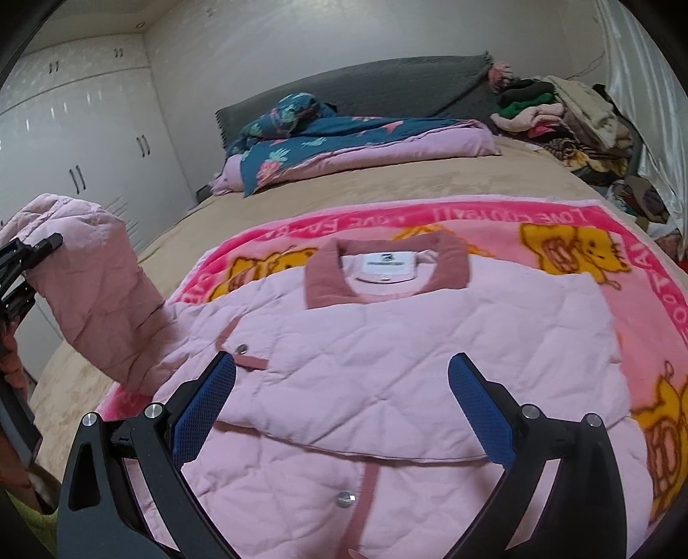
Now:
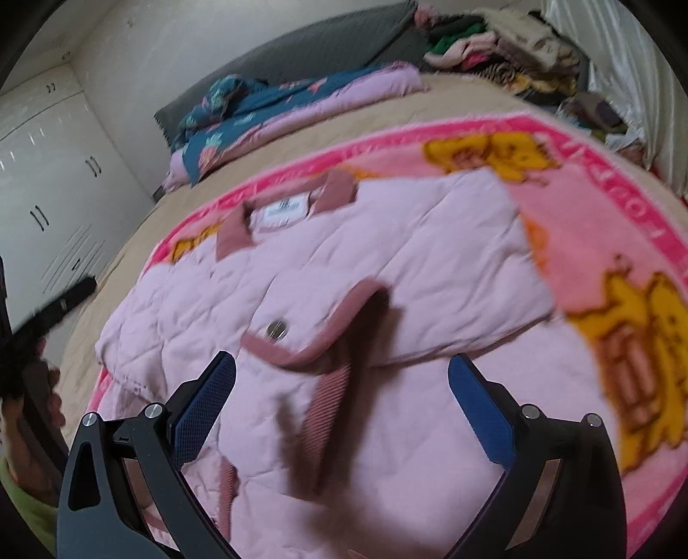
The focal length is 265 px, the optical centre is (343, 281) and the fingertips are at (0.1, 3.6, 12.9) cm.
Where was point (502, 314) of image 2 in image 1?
[603, 413]
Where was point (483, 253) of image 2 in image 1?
[597, 362]
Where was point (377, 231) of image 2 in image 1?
[516, 323]
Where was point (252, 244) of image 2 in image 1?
[354, 297]
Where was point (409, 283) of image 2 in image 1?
[548, 383]
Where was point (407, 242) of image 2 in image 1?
[543, 343]
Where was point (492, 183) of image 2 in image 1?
[597, 292]
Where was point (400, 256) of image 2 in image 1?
[539, 356]
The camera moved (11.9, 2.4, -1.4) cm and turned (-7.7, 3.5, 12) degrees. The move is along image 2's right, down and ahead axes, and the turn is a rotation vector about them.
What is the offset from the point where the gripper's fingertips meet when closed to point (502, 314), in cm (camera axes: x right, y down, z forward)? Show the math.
Same point in image 1: (603, 413)
Lens distortion: too large to triangulate
Estimated depth ≈ 15.2 cm
Right of the camera ≈ 10.5 cm
Down from the camera ≈ 2.2 cm
From the fingertips = (right, down, depth) − fingertips = (10.5, 2.2, 15.2) − (0.1, 3.6, 12.9) = (10.4, -1.4, 2.3) cm
Between the fingers? no
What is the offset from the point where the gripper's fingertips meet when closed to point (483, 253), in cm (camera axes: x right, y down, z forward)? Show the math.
Same point in image 1: (597, 362)
Lens distortion: too large to triangulate
Estimated depth ≈ 17.3 cm
Right of the camera ≈ 10.2 cm
Down from the camera ≈ -2.1 cm
From the fingertips = (right, down, depth) − fingertips = (10.2, -2.1, 17.3) − (0.1, 3.6, 12.9) = (10.1, -5.7, 4.4) cm
Between the fingers? no
